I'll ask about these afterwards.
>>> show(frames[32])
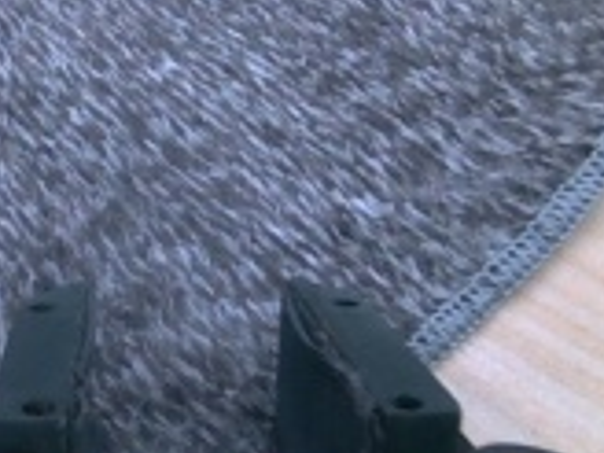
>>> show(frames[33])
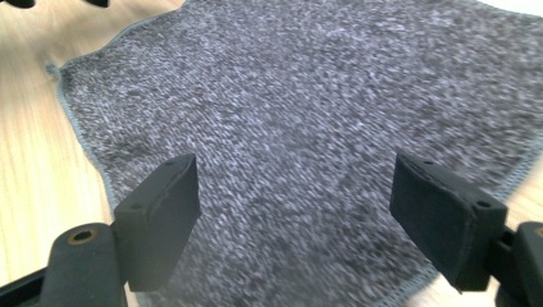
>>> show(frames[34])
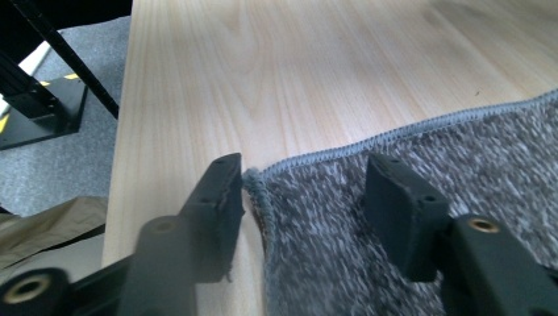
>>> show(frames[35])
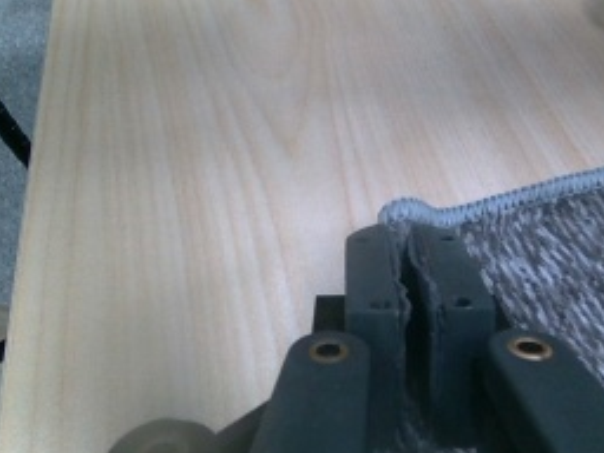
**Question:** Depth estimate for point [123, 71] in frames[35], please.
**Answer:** 6.7 inches

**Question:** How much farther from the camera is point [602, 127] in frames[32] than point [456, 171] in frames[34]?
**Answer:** 1.4 inches

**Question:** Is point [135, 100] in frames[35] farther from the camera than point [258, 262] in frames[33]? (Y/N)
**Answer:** Y

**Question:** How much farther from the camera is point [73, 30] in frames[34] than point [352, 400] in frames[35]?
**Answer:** 56.0 inches

